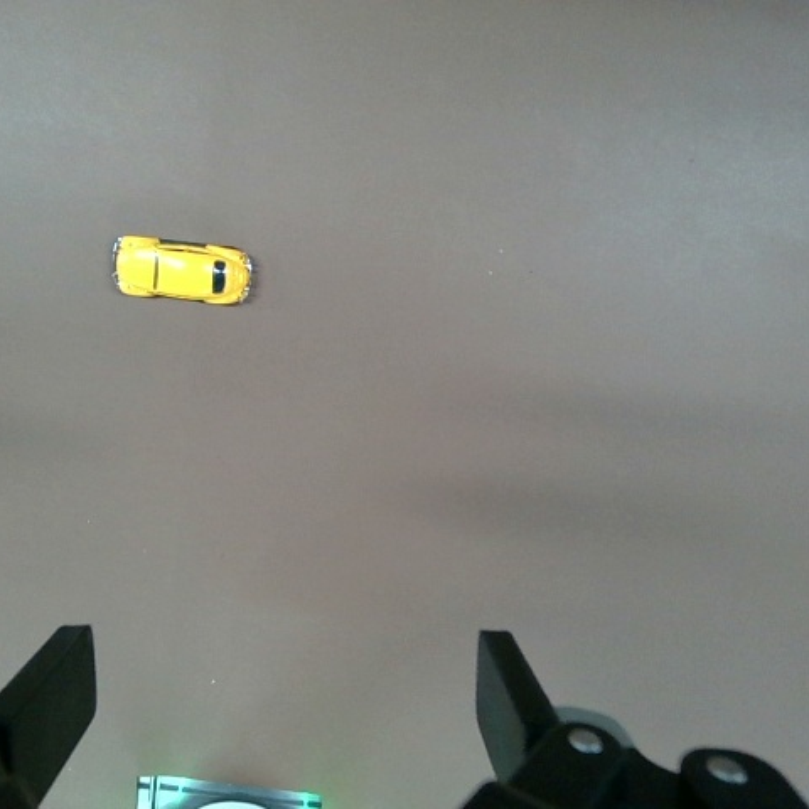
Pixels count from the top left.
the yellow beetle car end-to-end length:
111 millimeters.
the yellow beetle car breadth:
45 millimeters.
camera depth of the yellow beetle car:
511 millimeters.
